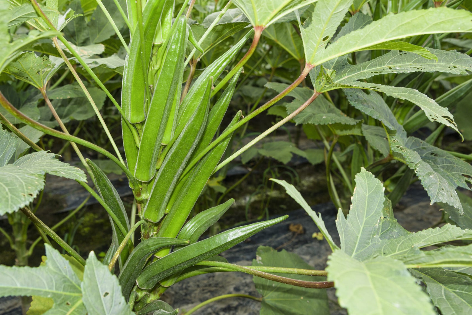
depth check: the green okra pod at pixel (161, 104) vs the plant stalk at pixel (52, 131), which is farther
The green okra pod
